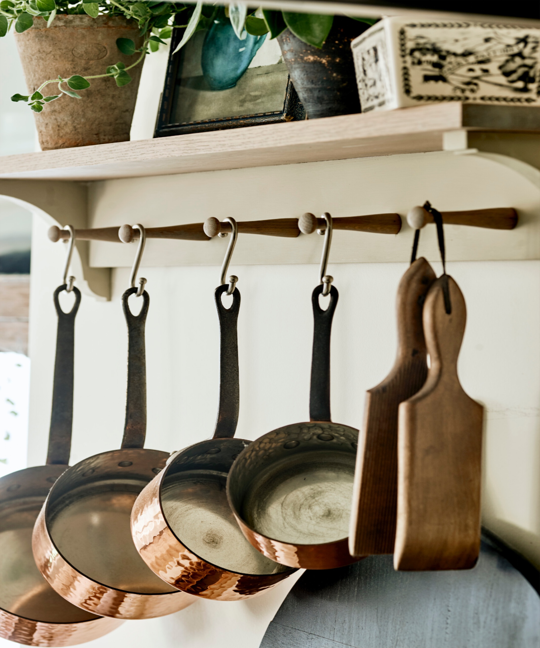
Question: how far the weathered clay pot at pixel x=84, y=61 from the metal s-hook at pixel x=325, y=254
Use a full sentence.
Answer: The 3D distance between the weathered clay pot at pixel x=84, y=61 and the metal s-hook at pixel x=325, y=254 comes to 350 millimetres.

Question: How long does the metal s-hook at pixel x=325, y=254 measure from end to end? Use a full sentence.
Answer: The actual length of the metal s-hook at pixel x=325, y=254 is close to 85 millimetres.

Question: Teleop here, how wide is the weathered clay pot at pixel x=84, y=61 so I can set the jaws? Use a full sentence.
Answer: Side to side, the width of the weathered clay pot at pixel x=84, y=61 is about 144 millimetres.

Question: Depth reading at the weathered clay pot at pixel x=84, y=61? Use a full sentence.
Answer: The camera sees the weathered clay pot at pixel x=84, y=61 at a depth of 1050 millimetres.

